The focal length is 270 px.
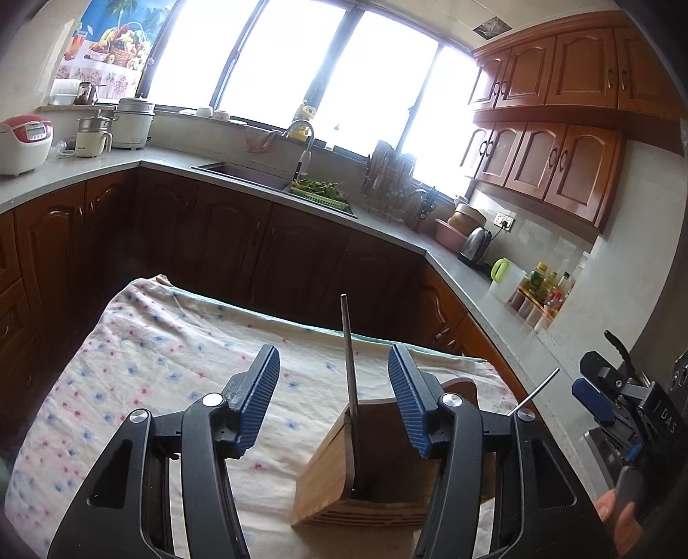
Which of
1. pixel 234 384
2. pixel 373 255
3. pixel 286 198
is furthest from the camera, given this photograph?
pixel 373 255

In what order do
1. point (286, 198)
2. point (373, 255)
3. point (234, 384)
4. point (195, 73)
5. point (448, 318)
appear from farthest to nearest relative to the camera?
point (195, 73)
point (373, 255)
point (286, 198)
point (448, 318)
point (234, 384)

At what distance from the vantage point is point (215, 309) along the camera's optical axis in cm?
39.1

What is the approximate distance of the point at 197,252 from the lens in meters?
1.13

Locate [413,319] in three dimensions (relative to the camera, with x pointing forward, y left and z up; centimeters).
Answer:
(110.8, -35.8, -16.3)

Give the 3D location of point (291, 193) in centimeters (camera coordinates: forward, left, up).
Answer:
(116.6, 18.0, 40.6)

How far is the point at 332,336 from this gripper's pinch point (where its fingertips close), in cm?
30.7

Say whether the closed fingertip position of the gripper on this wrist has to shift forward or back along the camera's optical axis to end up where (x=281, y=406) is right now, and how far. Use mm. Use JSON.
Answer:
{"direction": "forward", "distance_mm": 163}

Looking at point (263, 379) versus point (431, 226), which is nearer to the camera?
point (263, 379)

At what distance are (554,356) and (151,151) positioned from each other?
2.12m

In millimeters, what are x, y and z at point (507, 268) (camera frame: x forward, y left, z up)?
(903, -712, 55)

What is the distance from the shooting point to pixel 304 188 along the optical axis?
47.35 inches

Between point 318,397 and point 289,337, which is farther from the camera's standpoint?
point 289,337

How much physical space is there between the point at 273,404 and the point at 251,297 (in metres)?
1.02

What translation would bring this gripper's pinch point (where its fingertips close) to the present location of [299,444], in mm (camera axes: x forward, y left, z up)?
(124, 35, -146)

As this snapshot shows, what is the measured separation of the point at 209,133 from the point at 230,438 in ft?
5.80

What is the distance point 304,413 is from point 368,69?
1.95 m

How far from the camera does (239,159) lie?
1425 mm

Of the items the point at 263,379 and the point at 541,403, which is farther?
the point at 541,403

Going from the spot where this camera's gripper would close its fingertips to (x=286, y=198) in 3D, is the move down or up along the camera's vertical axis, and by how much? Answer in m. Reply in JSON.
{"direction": "up", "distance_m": 0.376}

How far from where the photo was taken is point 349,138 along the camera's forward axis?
1575 mm

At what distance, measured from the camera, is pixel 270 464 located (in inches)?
8.77

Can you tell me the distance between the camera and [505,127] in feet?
3.48

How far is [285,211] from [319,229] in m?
0.16

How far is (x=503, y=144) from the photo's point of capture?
1.08 meters

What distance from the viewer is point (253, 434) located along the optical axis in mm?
77

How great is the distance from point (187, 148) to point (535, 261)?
6.981ft
